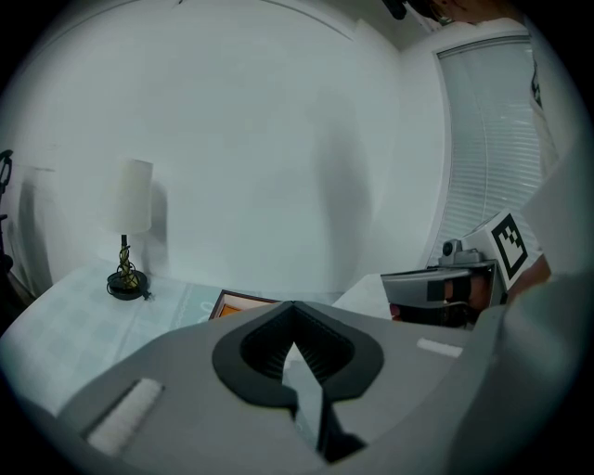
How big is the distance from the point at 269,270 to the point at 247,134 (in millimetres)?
491

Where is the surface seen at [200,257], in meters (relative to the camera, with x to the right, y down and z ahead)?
(-0.336, 0.073, 0.428)

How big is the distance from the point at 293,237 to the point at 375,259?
1.361 ft

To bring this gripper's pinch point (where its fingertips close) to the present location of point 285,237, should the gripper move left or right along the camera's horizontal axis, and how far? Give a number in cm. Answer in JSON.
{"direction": "left", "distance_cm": 5.0}

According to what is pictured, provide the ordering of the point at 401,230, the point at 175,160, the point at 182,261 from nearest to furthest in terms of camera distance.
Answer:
the point at 175,160 < the point at 182,261 < the point at 401,230

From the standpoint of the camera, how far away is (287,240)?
1.734 feet

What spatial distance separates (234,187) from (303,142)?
0.290m

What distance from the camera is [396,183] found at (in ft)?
1.816

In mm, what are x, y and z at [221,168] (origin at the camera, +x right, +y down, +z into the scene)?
(-236, -215, 383)

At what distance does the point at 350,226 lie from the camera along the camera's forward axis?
618mm

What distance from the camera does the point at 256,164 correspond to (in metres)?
0.417

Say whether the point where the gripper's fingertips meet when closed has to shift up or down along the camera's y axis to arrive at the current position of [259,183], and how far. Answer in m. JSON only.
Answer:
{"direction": "up", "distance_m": 0.230}

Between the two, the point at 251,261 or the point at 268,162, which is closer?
the point at 268,162

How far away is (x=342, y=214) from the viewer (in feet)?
1.918

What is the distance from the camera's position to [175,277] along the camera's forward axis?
409 mm

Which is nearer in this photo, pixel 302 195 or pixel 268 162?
pixel 268 162

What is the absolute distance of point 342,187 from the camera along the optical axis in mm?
546

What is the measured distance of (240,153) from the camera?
39.1 centimetres

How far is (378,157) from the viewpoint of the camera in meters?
0.555

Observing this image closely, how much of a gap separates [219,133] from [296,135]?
0.257 meters

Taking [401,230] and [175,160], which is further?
[401,230]

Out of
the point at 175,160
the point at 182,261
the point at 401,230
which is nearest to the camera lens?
the point at 175,160

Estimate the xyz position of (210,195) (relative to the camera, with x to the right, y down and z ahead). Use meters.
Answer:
(-0.273, -0.131, 0.393)

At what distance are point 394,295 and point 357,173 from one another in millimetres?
576

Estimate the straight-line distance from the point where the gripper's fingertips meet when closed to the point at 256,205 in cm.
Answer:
40.5

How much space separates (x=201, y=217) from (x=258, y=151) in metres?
0.282

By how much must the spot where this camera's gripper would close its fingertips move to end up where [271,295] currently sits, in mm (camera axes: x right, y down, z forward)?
(-112, 190, 437)
